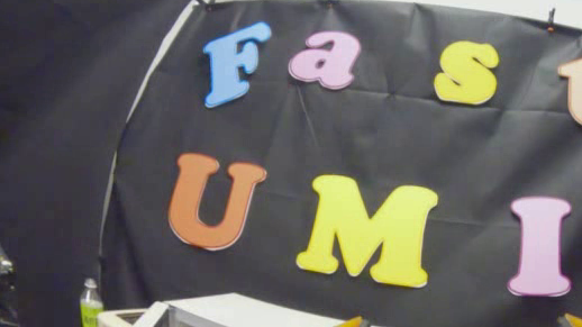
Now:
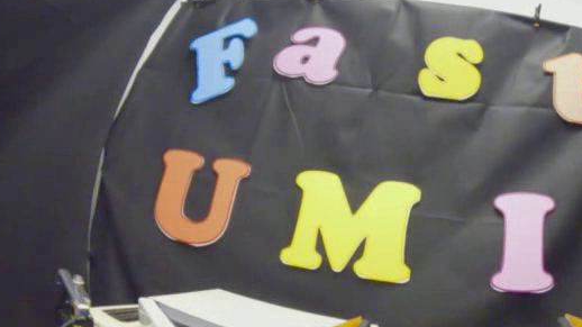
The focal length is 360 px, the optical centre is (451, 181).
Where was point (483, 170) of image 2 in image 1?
[500, 174]
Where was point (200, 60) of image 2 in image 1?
[214, 63]
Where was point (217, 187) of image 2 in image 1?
[232, 191]
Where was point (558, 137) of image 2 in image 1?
[574, 141]
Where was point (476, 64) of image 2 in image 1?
[492, 68]
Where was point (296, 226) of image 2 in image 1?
[312, 230]
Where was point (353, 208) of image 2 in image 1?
[370, 212]
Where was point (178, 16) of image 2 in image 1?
[190, 19]
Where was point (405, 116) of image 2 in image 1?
[421, 120]
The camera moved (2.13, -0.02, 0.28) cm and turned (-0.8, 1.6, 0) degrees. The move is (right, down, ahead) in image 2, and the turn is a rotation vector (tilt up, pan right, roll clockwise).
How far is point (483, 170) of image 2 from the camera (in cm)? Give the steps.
In image 1: (500, 174)
Lens distortion: small
Without the rotation = (500, 174) rotated by (0.8, -1.6, 0) degrees = (490, 169)
Disparity in x = 490 - 483 = 7 px, too small to triangulate
Estimated depth ≈ 106.5 cm
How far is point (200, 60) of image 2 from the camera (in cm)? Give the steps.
In image 1: (214, 63)
Lens distortion: too large to triangulate
Estimated depth ≈ 106.0 cm
